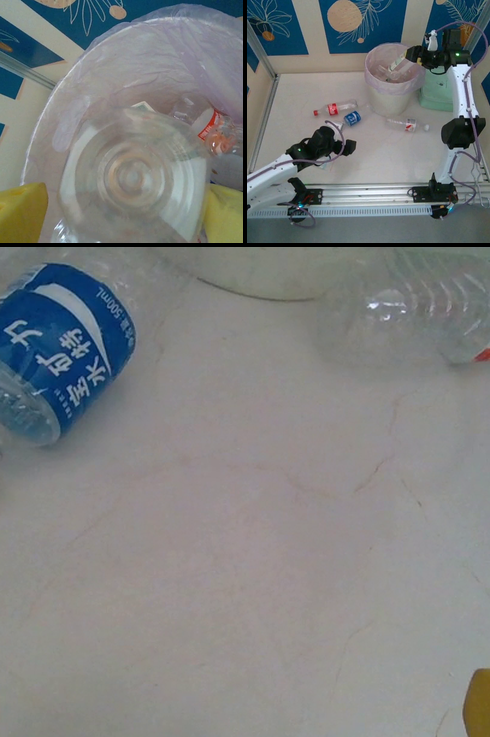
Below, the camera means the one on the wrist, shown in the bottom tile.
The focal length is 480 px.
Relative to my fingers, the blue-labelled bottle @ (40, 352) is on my left.
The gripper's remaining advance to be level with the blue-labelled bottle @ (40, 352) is 139 millimetres.
